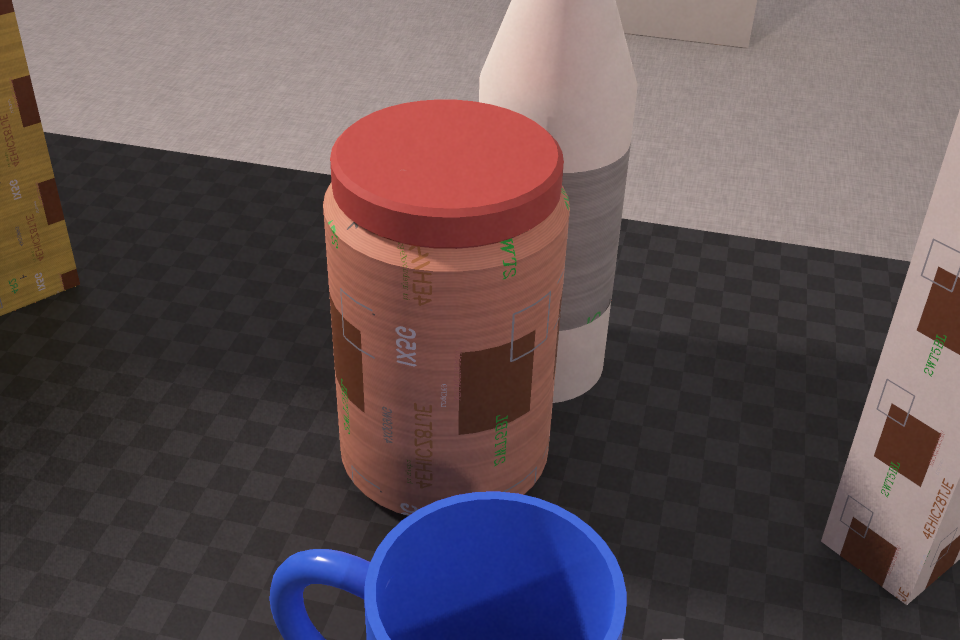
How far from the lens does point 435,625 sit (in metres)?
0.346

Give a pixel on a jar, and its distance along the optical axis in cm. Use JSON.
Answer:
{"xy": [445, 298], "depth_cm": 35.4}

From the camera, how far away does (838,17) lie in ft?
10.334

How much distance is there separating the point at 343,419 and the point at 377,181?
0.352 feet

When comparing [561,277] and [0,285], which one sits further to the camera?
[0,285]

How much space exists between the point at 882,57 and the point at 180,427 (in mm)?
2850

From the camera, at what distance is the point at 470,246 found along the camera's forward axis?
1.140 ft

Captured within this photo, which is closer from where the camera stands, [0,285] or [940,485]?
[940,485]

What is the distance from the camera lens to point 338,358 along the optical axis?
401 mm

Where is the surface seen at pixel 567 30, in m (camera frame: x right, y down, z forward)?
(0.031, -0.101, 0.387)

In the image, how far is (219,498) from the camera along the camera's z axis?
1.416 feet

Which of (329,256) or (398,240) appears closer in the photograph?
(398,240)

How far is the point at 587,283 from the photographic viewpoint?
1.464 feet

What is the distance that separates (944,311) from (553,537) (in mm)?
139

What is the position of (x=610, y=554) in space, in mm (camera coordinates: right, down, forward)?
(36, 64, 303)

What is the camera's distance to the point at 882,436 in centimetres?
37.7

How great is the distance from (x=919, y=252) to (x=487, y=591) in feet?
0.555

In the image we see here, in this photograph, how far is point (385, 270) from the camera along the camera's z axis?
0.352 meters
